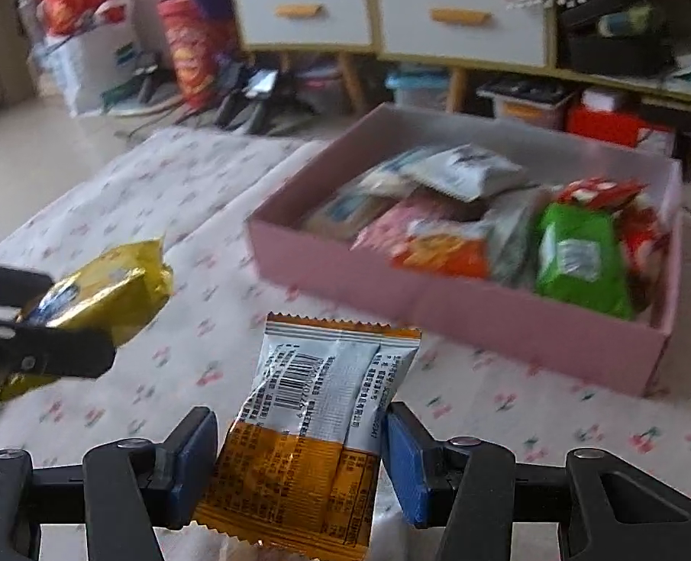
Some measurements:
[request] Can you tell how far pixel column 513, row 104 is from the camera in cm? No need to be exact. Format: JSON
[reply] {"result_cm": 115}
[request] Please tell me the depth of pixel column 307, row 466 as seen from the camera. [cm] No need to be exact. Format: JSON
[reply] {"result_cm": 13}
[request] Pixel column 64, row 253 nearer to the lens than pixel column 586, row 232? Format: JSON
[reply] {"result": false}
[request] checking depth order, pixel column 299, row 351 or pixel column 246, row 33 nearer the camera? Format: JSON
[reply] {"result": "pixel column 299, row 351"}
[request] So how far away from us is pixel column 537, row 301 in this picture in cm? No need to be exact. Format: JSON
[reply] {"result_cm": 27}
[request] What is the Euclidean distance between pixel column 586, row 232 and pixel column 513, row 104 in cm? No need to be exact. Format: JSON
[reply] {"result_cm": 94}
